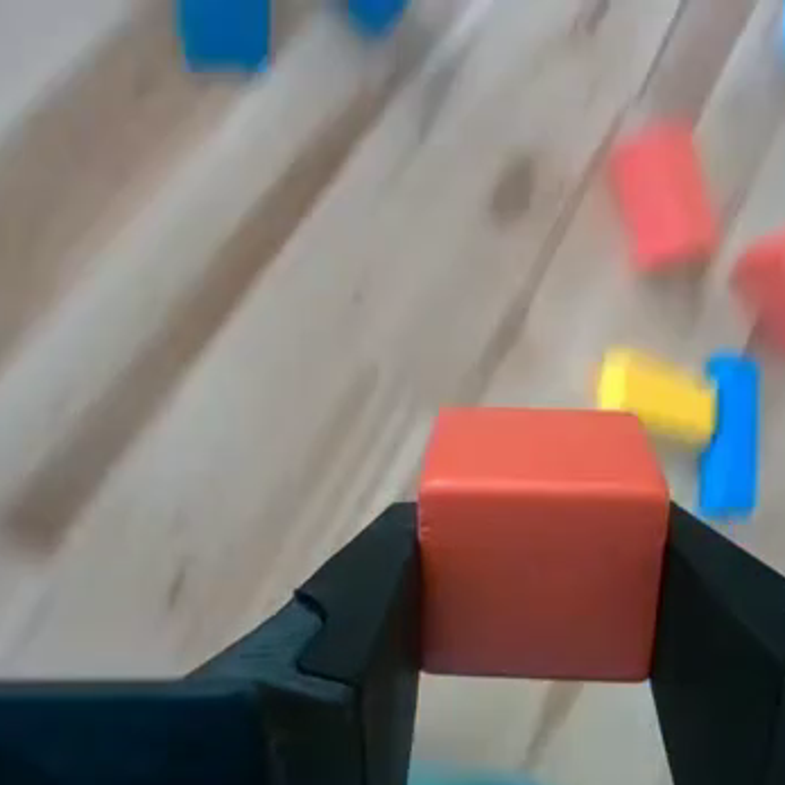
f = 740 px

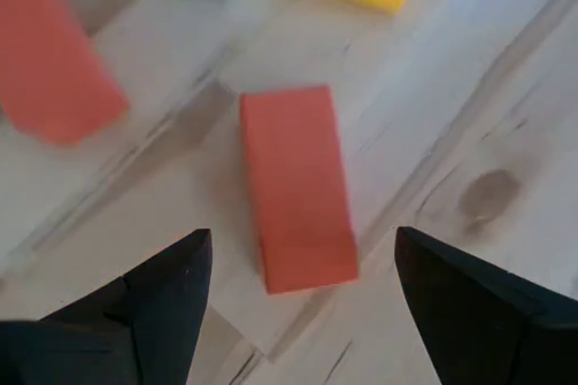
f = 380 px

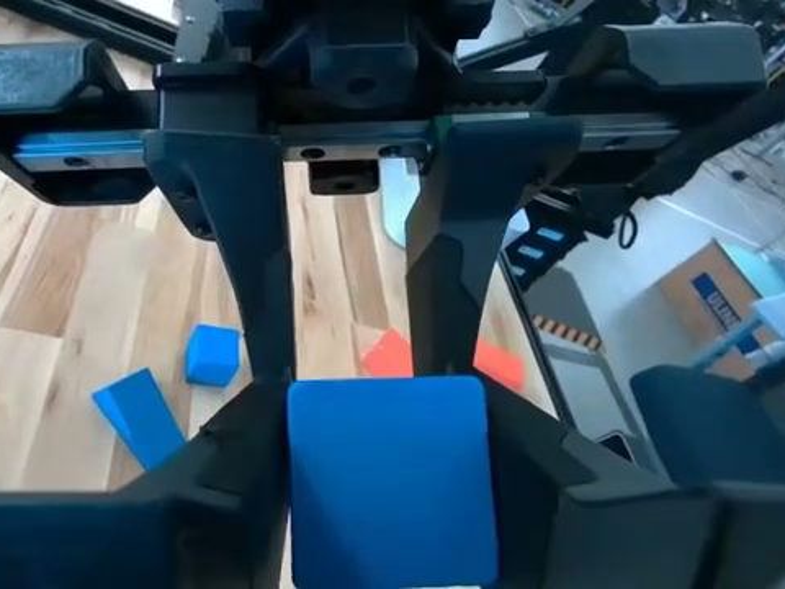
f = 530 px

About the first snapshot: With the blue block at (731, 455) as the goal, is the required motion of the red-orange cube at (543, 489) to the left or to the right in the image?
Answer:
right
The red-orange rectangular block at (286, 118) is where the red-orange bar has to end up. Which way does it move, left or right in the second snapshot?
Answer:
right
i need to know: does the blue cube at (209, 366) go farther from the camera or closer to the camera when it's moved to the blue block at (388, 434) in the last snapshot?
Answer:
closer
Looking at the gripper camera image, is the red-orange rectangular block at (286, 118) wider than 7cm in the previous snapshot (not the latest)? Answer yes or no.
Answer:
no
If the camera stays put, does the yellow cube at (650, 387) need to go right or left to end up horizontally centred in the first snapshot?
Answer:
left
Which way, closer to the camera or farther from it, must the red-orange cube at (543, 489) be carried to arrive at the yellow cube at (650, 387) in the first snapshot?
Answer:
farther
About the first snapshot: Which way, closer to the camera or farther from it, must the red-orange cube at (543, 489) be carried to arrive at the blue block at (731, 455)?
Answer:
farther
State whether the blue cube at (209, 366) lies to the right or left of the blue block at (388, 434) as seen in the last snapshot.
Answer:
left
